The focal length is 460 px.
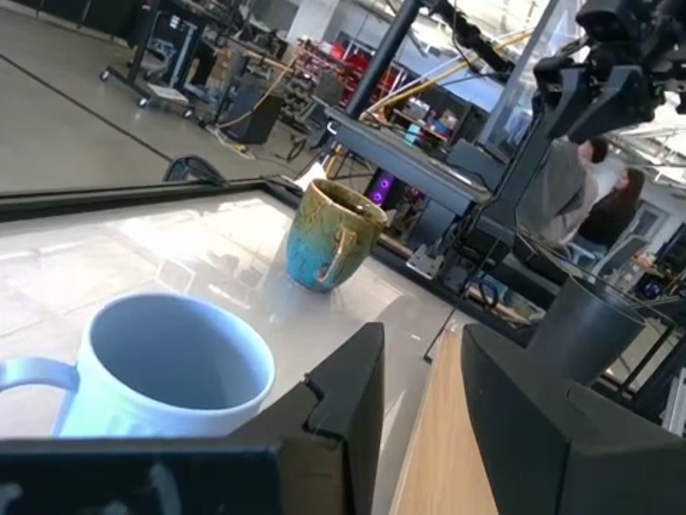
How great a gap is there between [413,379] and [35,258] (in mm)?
295

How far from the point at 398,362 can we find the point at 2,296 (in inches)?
11.20

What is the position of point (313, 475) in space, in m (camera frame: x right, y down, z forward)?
(-0.003, 0.020, 0.043)

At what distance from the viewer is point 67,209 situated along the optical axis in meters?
0.40

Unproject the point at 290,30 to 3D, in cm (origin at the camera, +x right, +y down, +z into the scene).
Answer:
(-40.4, -179.6, 371.8)

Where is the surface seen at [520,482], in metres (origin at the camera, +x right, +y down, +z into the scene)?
(0.028, 0.035, 0.069)

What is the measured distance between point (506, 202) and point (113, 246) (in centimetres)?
48.1

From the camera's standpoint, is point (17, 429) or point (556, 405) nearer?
point (556, 405)

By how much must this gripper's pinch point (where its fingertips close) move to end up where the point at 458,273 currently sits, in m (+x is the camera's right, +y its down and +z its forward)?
(0.150, 0.004, 0.560)

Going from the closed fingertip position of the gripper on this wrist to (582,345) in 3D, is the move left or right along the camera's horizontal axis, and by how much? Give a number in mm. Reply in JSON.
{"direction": "right", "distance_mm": 196}

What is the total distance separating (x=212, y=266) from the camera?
412mm

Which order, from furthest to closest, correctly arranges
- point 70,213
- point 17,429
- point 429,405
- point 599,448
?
point 70,213 → point 429,405 → point 17,429 → point 599,448

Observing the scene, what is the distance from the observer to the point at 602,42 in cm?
41.7

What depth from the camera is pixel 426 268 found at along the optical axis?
65.1 centimetres

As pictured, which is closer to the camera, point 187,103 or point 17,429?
point 17,429

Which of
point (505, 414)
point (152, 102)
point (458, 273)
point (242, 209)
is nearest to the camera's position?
point (505, 414)

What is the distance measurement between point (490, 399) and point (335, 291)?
1.281 ft

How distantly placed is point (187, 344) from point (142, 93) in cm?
372.7

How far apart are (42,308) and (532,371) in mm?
305

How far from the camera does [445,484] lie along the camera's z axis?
238 mm

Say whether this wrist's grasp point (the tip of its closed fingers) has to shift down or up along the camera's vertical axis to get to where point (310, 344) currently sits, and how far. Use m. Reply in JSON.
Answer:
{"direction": "down", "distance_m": 0.049}

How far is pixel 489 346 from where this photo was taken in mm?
87

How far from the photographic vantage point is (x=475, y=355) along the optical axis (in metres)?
0.09

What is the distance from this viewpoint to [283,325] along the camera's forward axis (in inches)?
15.02

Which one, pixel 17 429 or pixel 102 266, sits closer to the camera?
pixel 17 429

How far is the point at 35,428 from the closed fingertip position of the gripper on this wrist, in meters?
0.21

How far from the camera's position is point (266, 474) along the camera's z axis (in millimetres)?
35
